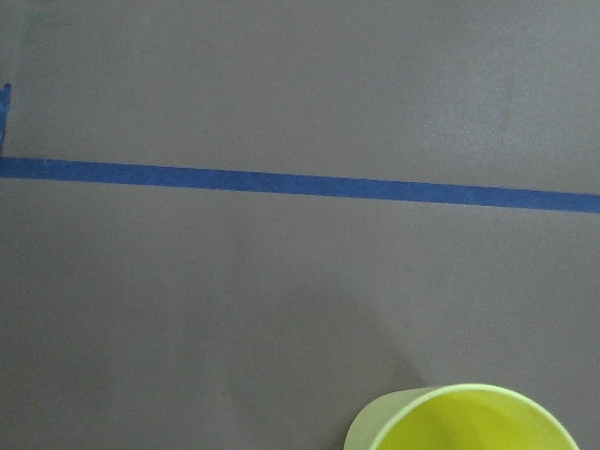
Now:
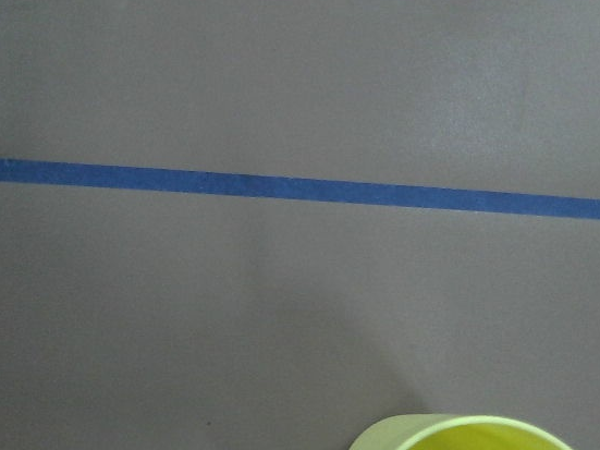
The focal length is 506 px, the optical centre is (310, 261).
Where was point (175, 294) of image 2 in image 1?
[194, 278]
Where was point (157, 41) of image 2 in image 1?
[177, 54]
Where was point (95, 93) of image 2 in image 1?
[122, 100]
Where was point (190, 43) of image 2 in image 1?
[206, 54]
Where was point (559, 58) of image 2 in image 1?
[543, 64]
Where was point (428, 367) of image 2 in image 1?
[420, 345]
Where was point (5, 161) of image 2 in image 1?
[44, 161]
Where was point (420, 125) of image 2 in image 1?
[414, 127]
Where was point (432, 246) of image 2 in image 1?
[424, 236]
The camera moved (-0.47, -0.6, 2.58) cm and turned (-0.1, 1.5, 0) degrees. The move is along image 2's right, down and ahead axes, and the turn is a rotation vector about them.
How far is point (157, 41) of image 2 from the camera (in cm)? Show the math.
In image 1: (177, 54)
Lens distortion: small
Without the rotation = (177, 54) rotated by (0.1, -1.5, 0) degrees = (163, 51)
Shift in y = 51 - 41 = 10 px
Pixels from centre = 51 - 261 = -210 px
Depth = (focal length * move down - pixels from centre * move ahead) / shift = (506 * (-0.6) - (-210) * 2.58) / 10 = (-303.6 - (-541.8)) / 10 = 238.2 / 10 = 23.8 cm
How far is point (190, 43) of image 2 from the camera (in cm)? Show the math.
In image 1: (206, 54)
Lens distortion: small
Without the rotation = (206, 54) rotated by (0.1, -1.5, 0) degrees = (192, 52)
Shift in y = 52 - 43 = 9 px, too small to triangulate
Estimated depth: about 23.2 cm
